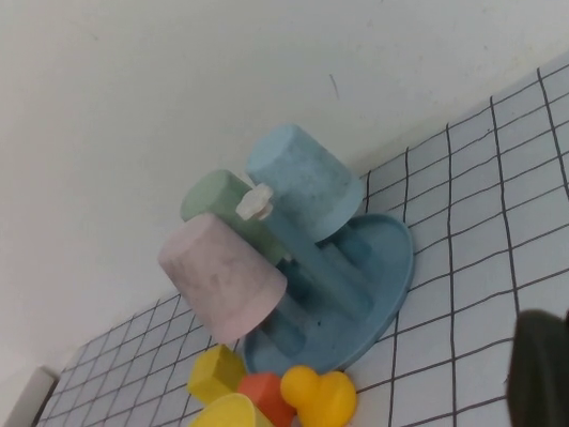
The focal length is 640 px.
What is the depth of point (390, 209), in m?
0.55
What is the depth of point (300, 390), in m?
0.41
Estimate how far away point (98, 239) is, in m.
0.70
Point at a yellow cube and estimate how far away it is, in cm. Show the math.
Pixel: (219, 370)
Opposite edges: (198, 399), (233, 352)
Size in the image = √((233 - 198)² + (399 - 352)²) = 59 px
Real size ≈ 4.4 cm
Distance from the camera = focal length · real size / size in the image = 640 · 4.4 / 59 = 47.7 cm
